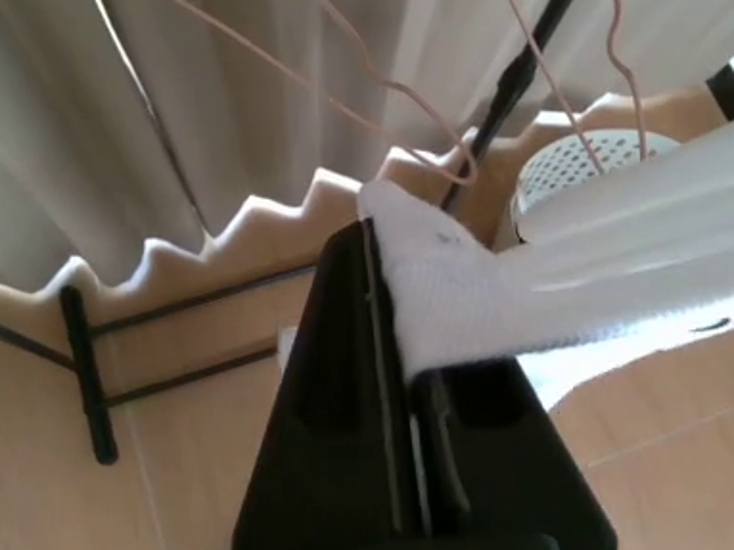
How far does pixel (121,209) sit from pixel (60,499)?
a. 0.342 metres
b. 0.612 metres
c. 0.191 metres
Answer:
b
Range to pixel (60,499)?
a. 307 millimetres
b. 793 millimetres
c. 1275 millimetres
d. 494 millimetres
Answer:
c
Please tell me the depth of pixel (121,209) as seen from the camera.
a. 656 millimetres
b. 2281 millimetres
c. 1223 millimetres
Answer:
c
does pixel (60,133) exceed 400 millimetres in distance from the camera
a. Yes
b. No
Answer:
a
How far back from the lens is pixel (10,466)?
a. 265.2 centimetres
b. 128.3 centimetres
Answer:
b
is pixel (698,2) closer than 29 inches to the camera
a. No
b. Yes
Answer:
a
